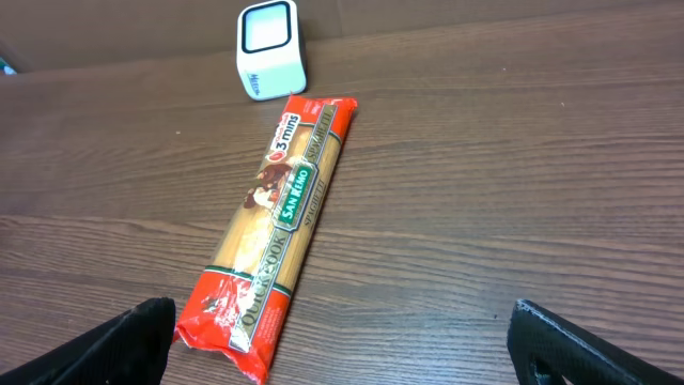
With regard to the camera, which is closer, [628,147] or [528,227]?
[528,227]

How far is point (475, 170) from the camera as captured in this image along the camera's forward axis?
34.8 cm

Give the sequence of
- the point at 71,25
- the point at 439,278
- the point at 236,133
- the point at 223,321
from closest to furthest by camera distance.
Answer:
the point at 223,321 < the point at 439,278 < the point at 236,133 < the point at 71,25

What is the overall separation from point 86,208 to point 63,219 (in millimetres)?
29

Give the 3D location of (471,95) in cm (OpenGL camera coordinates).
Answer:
(16.1, 11.6, -42.1)

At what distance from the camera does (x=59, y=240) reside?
411 millimetres

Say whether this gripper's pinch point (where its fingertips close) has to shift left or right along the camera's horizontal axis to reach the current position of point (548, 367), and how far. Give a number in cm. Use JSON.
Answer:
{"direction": "right", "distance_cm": 4.8}

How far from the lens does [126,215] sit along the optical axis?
1.358ft

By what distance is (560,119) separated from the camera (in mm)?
368

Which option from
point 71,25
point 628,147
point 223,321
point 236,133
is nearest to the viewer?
point 223,321

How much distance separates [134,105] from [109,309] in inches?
14.95

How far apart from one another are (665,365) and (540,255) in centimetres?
9.5

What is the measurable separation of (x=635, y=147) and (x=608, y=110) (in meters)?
0.055

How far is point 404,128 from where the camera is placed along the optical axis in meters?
0.409

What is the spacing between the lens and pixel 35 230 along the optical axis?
431 mm

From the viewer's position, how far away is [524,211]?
1.013ft

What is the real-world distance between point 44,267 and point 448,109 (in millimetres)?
499

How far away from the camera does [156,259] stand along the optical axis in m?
0.361

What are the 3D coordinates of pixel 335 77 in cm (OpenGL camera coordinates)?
(-0.6, 16.6, -50.7)

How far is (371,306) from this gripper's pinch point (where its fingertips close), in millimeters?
199

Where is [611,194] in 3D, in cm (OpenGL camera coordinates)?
(23.9, -0.3, -30.2)

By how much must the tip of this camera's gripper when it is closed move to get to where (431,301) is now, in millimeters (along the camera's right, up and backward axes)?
(74, -53, -182)

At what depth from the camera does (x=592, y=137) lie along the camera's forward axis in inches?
13.54

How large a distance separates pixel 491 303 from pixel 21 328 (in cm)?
44.1

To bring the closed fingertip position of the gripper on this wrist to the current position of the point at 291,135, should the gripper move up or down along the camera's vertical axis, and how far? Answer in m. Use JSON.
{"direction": "up", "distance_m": 0.095}

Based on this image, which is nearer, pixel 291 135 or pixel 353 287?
pixel 353 287
